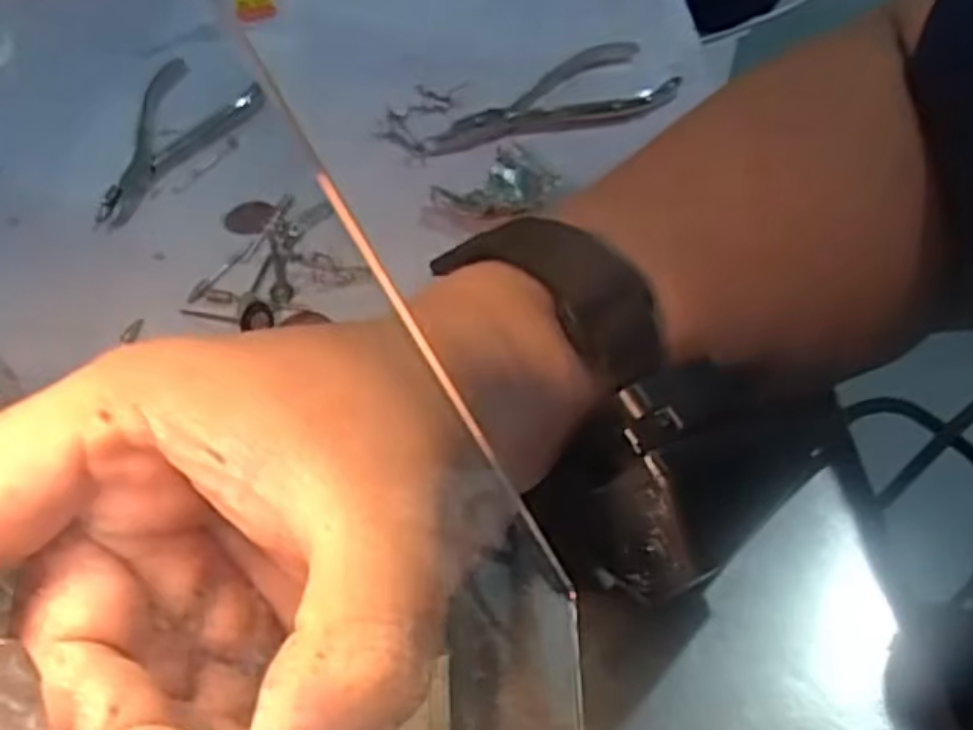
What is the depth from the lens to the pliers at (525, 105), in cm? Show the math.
Opposite edges: (428, 138), (677, 94)
Actual span parallel to the image plane ≈ 12.2 cm
Span in the image = √((677 - 428)² + (138 - 94)²) = 253 px
Focal length ≈ 890 px
Distance = focal length · actual span / span in the image = 890 · 12.2 / 253 = 42.9 cm
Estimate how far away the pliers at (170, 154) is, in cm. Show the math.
Opposite edges: (96, 222), (260, 86)
Actual span parallel to the image plane ≈ 10.3 cm
Span in the image = √((260 - 96)² + (222 - 86)²) = 213 px
Distance = focal length · actual span / span in the image = 890 · 10.3 / 213 = 43.0 cm
